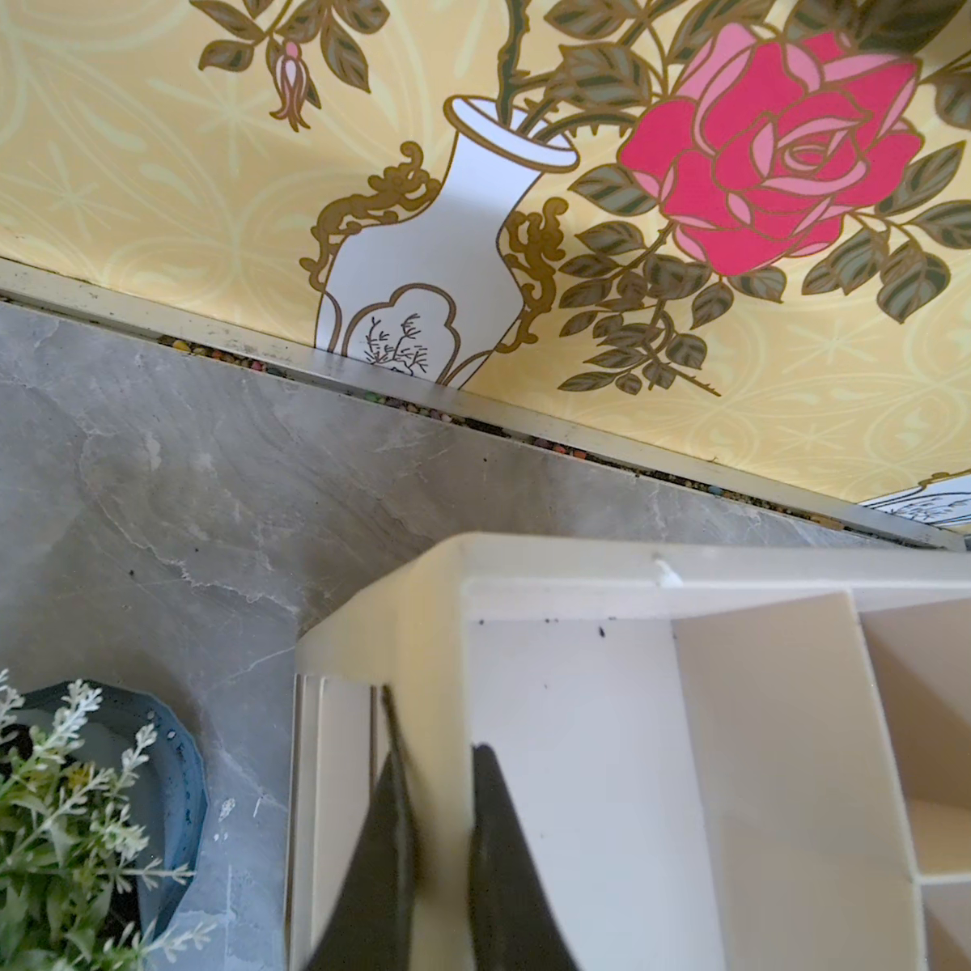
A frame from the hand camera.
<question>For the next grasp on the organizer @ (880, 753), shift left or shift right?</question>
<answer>right</answer>
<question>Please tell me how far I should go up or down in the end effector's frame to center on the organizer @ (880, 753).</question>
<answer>down by 0.027 m</answer>
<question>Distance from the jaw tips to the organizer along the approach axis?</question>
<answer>0.025 m</answer>
